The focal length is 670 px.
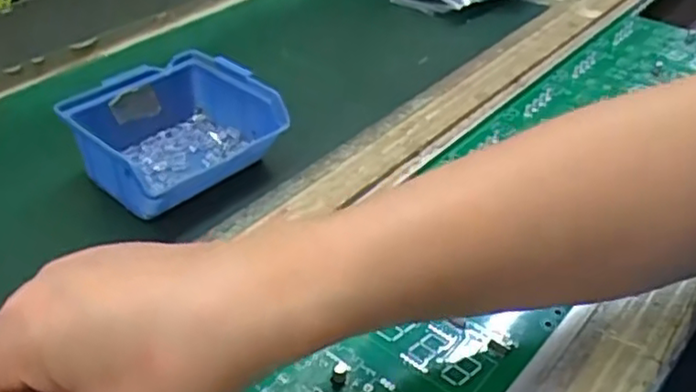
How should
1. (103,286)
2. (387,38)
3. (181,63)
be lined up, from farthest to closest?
(387,38) → (181,63) → (103,286)

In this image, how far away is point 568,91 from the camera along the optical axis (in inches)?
20.08

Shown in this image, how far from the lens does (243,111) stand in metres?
0.42

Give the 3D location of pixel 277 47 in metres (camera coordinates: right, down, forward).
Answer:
(-0.071, -0.150, 0.673)

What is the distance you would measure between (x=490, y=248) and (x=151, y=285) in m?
0.12

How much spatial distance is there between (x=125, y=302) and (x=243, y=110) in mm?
234

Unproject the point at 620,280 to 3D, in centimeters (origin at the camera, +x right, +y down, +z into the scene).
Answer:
(11.1, 3.5, 27.2)

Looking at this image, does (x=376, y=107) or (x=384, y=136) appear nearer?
(x=384, y=136)

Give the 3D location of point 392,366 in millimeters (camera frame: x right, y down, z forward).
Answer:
(21, 79, 309)

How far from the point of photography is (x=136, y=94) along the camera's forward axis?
41.5cm

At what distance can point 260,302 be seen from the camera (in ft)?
0.68

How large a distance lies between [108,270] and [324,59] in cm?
48.6

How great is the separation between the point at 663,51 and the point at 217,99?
0.36 metres

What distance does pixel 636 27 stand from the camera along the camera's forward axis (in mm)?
576

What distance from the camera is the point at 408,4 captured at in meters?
0.63

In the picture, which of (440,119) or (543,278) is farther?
(440,119)

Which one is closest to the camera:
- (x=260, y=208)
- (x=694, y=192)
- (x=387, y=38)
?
(x=694, y=192)

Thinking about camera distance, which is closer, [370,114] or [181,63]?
[181,63]

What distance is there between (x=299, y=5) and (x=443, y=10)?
15.8 cm

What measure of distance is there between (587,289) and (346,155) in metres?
0.19

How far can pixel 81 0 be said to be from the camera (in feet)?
1.68

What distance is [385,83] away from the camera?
0.66 meters

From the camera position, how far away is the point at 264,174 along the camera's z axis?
1.405 ft
